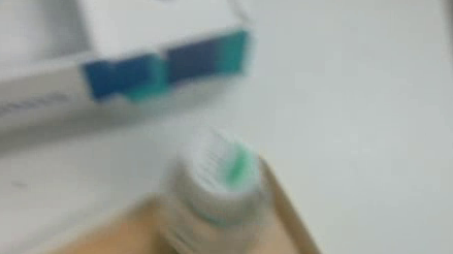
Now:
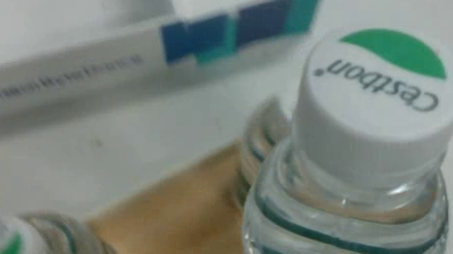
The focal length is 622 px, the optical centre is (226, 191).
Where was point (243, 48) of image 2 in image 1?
[175, 86]
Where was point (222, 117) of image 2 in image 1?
[153, 157]
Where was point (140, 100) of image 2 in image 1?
[66, 138]
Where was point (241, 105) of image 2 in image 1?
[174, 145]
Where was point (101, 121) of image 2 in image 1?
[23, 160]
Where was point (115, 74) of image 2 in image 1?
[37, 112]
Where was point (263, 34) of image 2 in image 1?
[197, 72]
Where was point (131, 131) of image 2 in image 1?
[55, 171]
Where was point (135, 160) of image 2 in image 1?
[59, 202]
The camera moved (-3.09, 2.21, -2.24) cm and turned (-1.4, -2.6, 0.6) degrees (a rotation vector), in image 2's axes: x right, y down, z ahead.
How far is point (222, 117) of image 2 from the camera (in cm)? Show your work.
Match in image 1: (153, 157)
Lens distortion: small
Without the rotation = (153, 157) rotated by (1.4, 2.6, -0.6) degrees = (181, 143)
Shift in x = 181 - 222 = -41 px
Pixels from centre = 181 - 226 = -45 px
Depth = (focal length * move right - pixels from centre * move ahead) / shift = (622 * (-3.09) - (-45) * (-2.24)) / (-41) = (-1921.98 - 100.8) / (-41) = -2022.78 / (-41) = 49.3 cm
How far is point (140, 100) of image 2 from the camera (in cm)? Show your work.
Match in image 1: (66, 138)
Lens distortion: small
Without the rotation = (66, 138) rotated by (1.4, 2.6, -0.6) degrees = (95, 125)
Shift in x = 95 - 140 = -45 px
Pixels from centre = 95 - 226 = -131 px
Depth = (focal length * move right - pixels from centre * move ahead) / shift = (622 * (-3.09) - (-131) * (-2.24)) / (-45) = (-1921.98 - 293.44) / (-45) = -2215.42 / (-45) = 49.2 cm
